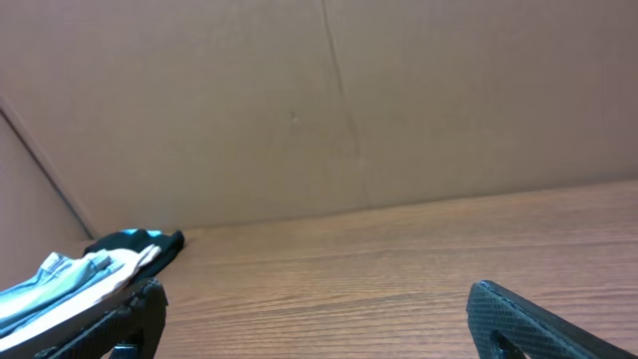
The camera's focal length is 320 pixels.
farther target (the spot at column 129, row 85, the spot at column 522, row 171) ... the spot at column 129, row 85
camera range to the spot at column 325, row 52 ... 0.551 m
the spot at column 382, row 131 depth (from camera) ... 0.585 m
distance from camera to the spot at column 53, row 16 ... 0.644 m
